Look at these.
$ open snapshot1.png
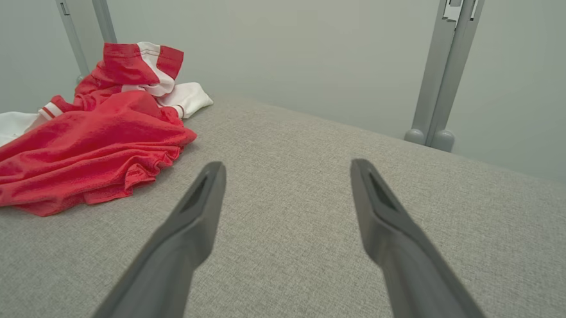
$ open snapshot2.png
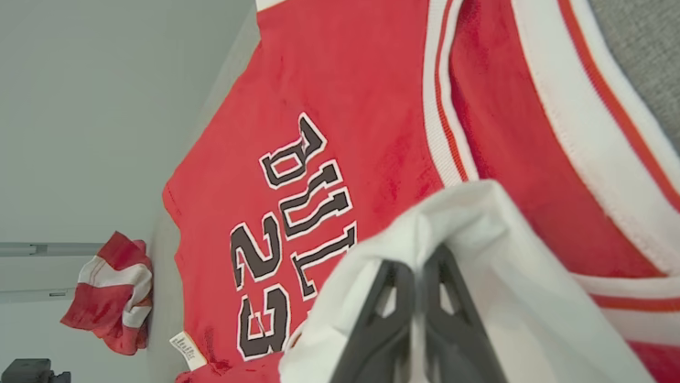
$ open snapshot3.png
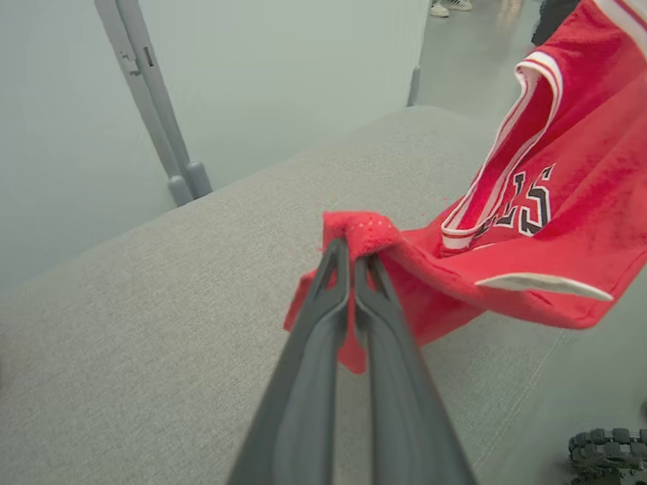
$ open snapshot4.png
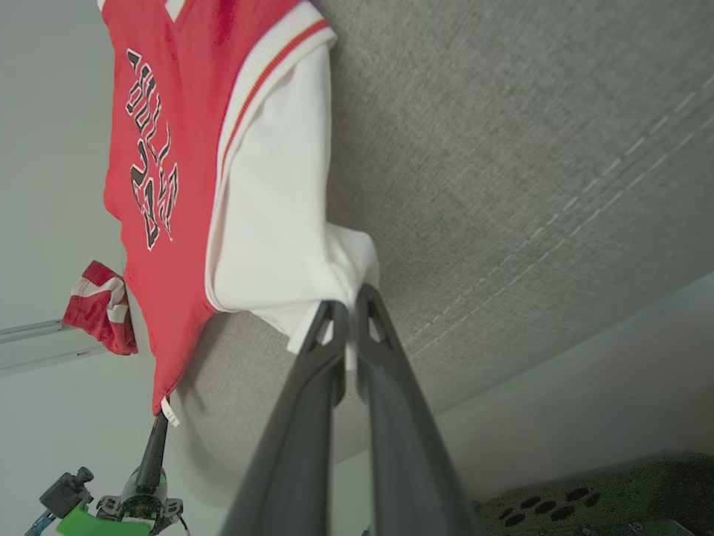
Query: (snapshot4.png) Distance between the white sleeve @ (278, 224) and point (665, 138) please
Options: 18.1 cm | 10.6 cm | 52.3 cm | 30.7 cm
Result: 10.6 cm
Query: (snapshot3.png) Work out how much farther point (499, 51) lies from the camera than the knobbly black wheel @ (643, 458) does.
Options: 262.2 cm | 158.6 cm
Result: 158.6 cm
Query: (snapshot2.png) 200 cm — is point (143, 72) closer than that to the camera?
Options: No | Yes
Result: Yes
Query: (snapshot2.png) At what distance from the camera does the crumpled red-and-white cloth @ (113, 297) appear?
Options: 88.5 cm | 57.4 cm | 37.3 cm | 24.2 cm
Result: 57.4 cm
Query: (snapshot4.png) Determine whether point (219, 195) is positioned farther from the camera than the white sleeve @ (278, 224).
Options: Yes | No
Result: Yes
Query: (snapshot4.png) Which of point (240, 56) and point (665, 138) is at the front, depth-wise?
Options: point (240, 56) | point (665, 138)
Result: point (665, 138)
